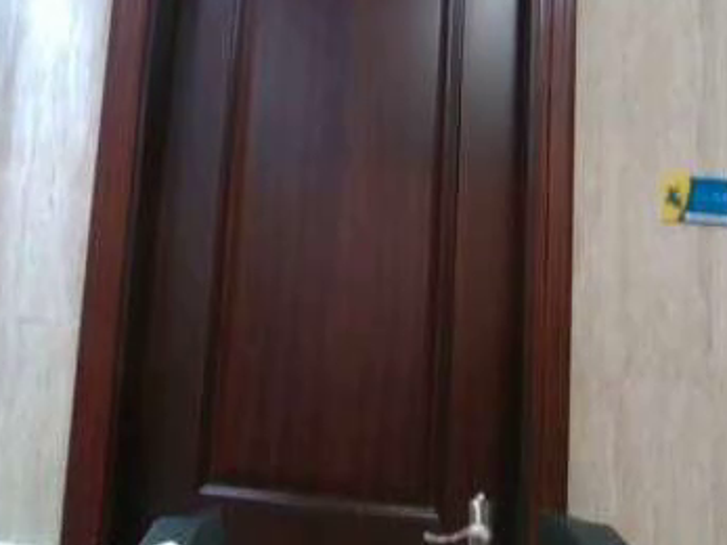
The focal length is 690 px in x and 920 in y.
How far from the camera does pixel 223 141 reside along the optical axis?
1.256 meters

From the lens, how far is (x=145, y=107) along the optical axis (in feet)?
3.820

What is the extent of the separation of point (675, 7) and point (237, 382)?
0.891 m

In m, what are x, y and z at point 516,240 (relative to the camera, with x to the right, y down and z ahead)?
(0.266, -0.042, 1.201)

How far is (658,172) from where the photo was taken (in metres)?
1.138

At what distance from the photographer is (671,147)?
3.750 ft

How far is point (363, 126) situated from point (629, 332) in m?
0.529

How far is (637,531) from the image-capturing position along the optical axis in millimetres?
1052

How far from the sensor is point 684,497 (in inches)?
41.80

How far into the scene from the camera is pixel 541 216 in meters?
1.121

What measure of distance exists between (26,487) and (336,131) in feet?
2.280

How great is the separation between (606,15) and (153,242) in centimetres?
83.8

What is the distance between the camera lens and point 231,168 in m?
1.249

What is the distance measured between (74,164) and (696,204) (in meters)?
1.041

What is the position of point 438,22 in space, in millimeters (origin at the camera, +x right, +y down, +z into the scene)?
(139, -348, 1282)

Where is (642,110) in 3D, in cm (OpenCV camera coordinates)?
(46.3, -20.2, 115.3)

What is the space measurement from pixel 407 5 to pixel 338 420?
1.932 ft

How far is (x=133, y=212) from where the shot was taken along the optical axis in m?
1.133
